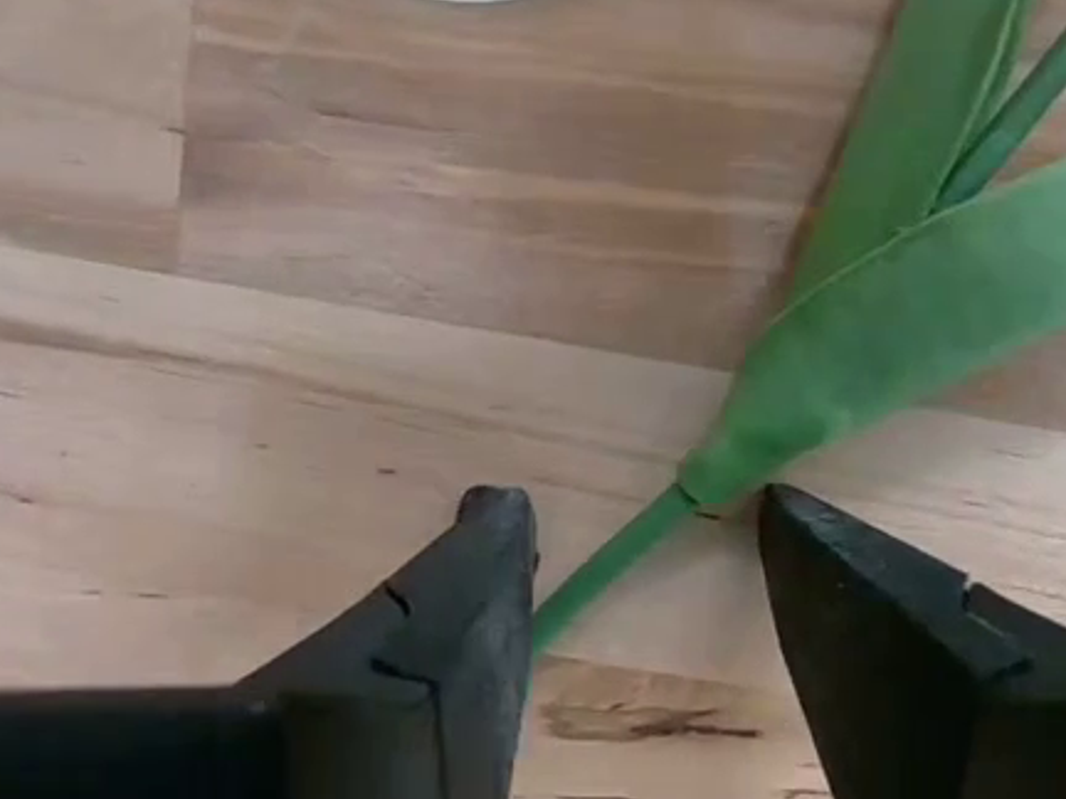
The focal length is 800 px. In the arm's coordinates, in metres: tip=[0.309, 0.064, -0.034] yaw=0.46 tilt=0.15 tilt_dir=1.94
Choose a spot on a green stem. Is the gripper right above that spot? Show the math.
Green stem: at (623, 556)
Where the gripper would land: (665, 511)
Offset right in the picture ≈ -0.008 m
Offset up in the picture ≈ 0.003 m
Picture right, in the arm's axes = (cos(yaw), sin(yaw)) = (cos(0.46), sin(0.46)) = (0.896, 0.444)
Picture up, in the arm's axes = (-sin(yaw), cos(yaw)) = (-0.444, 0.896)
Move = offset right · picture right + offset up · picture up = -0.008 · (0.896, 0.444) + 0.003 · (-0.444, 0.896) = (-0.009, -0.001) m
Target = tip + move = (0.309, 0.064) + (-0.009, -0.001) = (0.300, 0.063) m
Distance to move = √((-0.009)² + (-0.001)²) = 0.009 m
Lined up (within 0.02 m)? 0.009 < 0.02, so yes
